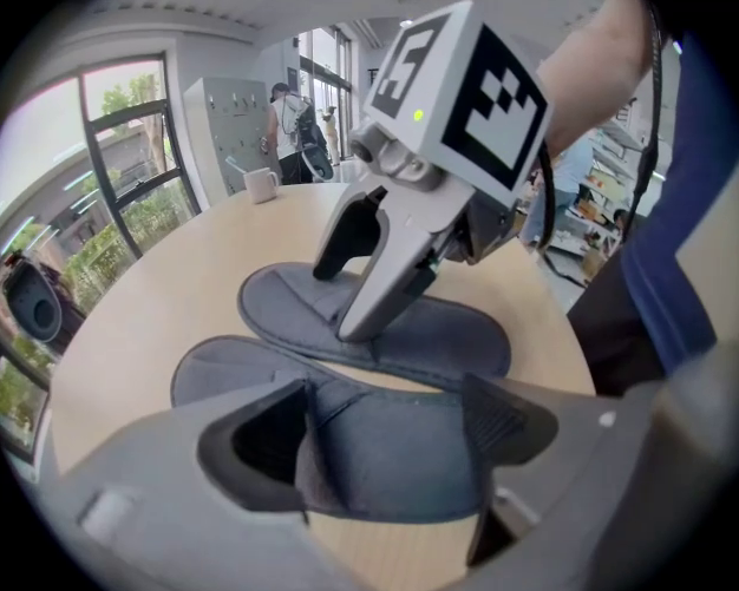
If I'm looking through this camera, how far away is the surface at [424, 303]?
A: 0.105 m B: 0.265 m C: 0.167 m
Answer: C: 0.167 m
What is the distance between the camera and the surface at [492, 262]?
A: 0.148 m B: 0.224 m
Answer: B: 0.224 m
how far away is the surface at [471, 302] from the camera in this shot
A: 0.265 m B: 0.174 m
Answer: B: 0.174 m
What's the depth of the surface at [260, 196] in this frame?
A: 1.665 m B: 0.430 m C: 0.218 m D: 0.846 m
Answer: B: 0.430 m
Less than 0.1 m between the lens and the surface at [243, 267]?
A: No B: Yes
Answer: A: No
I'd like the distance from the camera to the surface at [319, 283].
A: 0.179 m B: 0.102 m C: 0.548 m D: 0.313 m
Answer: A: 0.179 m
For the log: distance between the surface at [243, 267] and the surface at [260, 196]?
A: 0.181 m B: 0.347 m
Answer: B: 0.347 m
